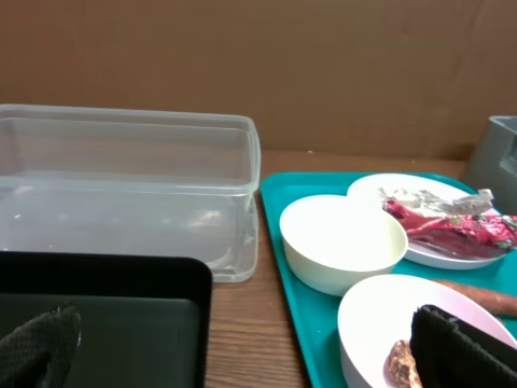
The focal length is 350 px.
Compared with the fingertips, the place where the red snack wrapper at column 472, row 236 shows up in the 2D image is higher.
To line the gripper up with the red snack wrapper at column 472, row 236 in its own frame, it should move 21.8 centimeters right and 11.1 centimeters down.
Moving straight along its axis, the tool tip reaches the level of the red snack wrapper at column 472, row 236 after 21.4 centimeters.
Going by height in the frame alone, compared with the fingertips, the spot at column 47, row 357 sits lower.
